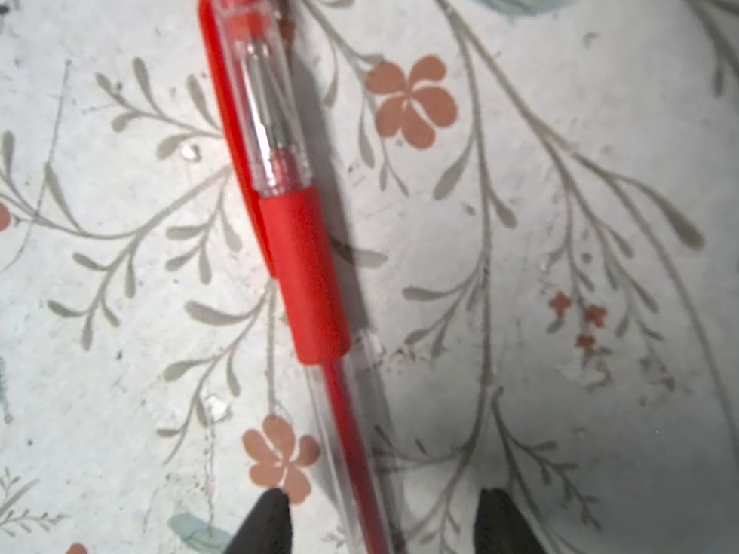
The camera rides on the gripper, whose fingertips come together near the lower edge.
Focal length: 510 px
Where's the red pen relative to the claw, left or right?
left
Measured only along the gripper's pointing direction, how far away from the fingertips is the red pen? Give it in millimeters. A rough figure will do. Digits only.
23
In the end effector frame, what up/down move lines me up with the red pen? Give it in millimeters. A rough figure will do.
up by 79
